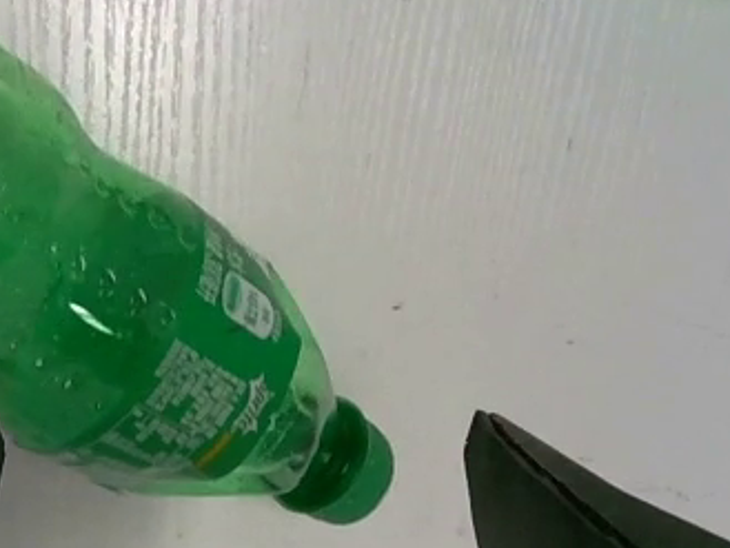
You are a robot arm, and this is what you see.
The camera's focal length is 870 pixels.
Report the depth value at point (311, 225).
Approx. 9.1 inches.

Check whether the distance from the camera to point (422, 495) exceeds 30 inches. Yes or no?
No.

Camera-wise, point (49, 189) or point (269, 41), which is closer?
Point (49, 189).

Which one's nearer, point (100, 327) or point (535, 18)?
Point (100, 327).

Find the distance between point (89, 176) and the camera.
Approx. 6.2 inches.

